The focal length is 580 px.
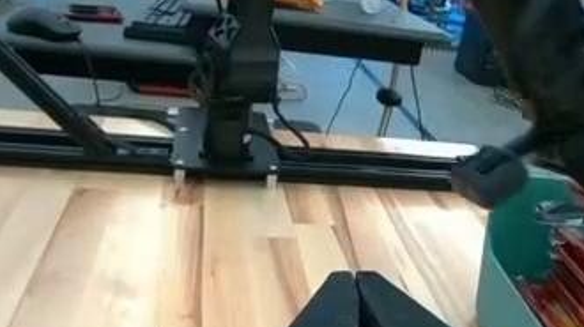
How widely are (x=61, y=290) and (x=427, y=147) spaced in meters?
0.55

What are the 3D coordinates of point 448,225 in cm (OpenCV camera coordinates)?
(17.9, 7.1, 64.7)

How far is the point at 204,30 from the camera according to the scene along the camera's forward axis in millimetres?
954

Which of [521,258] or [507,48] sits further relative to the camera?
[521,258]

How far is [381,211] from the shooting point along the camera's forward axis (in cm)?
65.8

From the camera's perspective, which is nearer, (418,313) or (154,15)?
(418,313)

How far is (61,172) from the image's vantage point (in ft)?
2.09

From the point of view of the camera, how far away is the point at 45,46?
2.867ft

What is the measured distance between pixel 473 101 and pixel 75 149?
11.989 feet

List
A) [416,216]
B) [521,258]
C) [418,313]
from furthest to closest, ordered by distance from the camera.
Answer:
[416,216] > [521,258] > [418,313]

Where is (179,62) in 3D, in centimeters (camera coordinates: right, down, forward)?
(-17.5, -15.7, 91.1)

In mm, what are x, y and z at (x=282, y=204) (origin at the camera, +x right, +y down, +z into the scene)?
(-10, 46, 639)

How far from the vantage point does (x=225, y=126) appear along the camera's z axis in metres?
0.66

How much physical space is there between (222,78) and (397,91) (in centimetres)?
77.4

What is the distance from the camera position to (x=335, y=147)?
778 millimetres

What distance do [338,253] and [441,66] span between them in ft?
14.85

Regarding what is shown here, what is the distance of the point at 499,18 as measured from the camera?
340mm

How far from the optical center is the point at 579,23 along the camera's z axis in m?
0.33

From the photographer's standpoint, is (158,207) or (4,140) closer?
(158,207)

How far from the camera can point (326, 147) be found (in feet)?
2.52

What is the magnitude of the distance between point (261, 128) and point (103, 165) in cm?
20.6

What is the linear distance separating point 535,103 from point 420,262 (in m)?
0.26

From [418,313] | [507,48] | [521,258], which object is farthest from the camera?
[521,258]
